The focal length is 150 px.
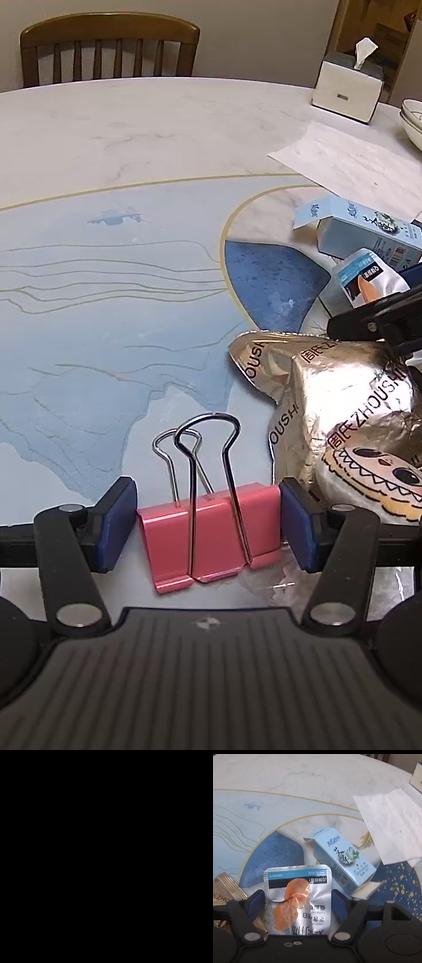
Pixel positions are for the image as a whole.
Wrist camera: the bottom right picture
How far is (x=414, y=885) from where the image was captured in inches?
7.29

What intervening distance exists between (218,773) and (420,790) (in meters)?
0.556

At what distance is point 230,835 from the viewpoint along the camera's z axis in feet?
0.659

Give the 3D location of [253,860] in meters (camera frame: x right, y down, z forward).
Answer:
(-0.082, 0.002, 0.184)

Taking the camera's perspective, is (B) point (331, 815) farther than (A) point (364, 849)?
Yes

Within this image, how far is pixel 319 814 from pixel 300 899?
0.149 meters

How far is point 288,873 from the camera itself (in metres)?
0.133

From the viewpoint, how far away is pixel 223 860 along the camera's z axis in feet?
0.587

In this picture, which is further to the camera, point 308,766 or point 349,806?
point 308,766

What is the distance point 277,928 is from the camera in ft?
0.412

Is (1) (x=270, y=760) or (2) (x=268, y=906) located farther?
(1) (x=270, y=760)

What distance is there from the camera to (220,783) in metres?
0.277

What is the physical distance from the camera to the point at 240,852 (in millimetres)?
188

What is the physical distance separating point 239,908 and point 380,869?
0.575 ft

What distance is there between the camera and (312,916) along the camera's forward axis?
12.9 centimetres

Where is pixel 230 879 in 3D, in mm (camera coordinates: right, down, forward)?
(-97, 24, 152)

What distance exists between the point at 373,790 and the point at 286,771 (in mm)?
196
